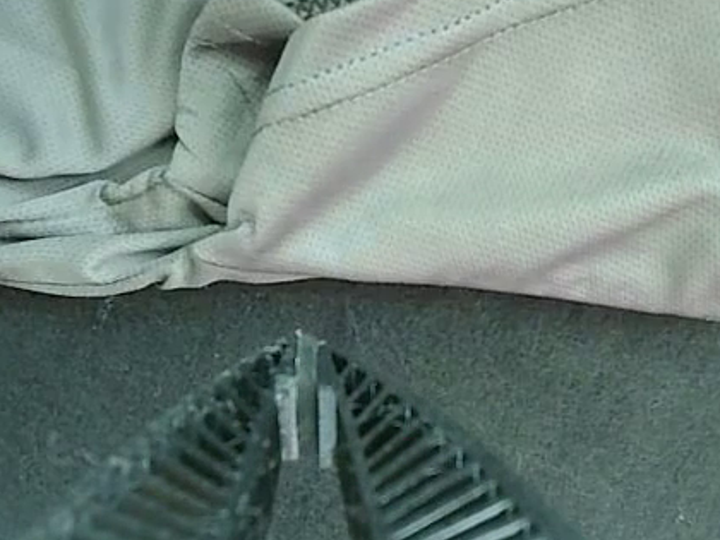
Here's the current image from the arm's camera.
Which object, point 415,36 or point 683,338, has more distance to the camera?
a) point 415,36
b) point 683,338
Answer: b
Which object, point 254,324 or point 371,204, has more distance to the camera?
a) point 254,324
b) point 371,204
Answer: a
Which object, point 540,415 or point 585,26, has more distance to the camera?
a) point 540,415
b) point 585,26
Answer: a
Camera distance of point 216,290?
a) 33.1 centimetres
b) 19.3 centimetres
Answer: b
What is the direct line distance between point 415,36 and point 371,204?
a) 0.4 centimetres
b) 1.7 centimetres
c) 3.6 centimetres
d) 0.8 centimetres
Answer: c
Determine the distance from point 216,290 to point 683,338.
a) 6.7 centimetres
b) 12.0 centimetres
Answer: b
